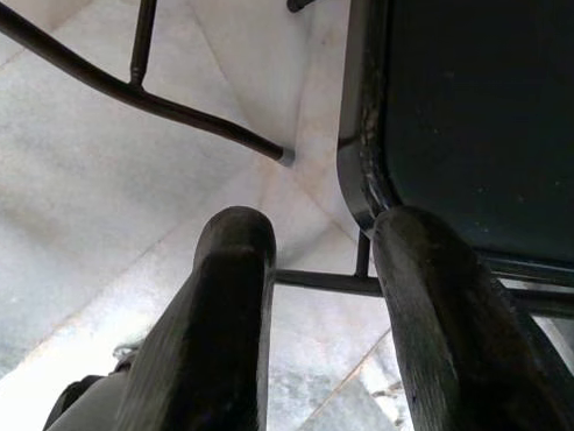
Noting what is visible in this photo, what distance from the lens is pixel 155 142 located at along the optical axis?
0.63 metres

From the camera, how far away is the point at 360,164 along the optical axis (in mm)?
260

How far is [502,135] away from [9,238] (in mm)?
582

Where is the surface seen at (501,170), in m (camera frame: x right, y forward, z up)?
(0.123, 0.265, 0.026)

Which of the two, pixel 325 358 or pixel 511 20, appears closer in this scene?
pixel 511 20

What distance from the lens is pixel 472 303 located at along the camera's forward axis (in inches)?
2.56

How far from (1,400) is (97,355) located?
11.5 cm

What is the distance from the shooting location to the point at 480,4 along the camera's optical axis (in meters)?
0.27

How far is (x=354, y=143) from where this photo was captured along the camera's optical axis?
0.863 ft

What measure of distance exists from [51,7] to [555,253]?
2.233 ft

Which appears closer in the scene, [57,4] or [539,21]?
[539,21]

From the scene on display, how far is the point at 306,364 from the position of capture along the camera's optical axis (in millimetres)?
620

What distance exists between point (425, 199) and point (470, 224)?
0.097 feet

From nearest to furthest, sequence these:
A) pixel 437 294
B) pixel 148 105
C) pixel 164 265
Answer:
pixel 437 294
pixel 148 105
pixel 164 265

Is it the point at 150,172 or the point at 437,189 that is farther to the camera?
the point at 150,172

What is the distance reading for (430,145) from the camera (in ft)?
0.86

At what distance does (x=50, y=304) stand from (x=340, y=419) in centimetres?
39.2

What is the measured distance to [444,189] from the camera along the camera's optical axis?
0.854ft

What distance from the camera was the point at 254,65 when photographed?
651 millimetres

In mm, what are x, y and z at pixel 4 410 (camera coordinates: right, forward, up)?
(-334, 583, -229)

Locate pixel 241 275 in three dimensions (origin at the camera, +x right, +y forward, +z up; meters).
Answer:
(-0.007, 0.072, -0.009)

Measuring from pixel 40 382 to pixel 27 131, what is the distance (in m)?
0.32

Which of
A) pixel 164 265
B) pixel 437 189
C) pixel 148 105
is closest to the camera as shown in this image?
pixel 437 189
